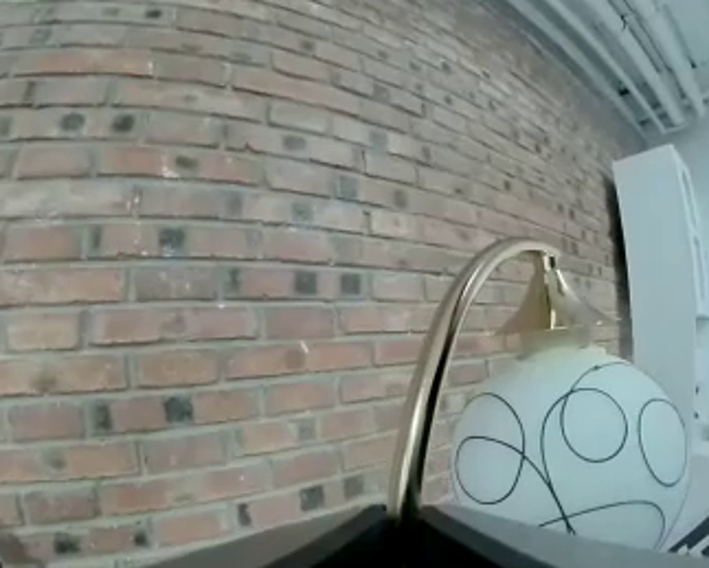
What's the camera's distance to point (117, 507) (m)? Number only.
0.342
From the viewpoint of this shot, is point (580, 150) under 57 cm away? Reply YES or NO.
NO
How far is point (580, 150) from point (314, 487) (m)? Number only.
1.422
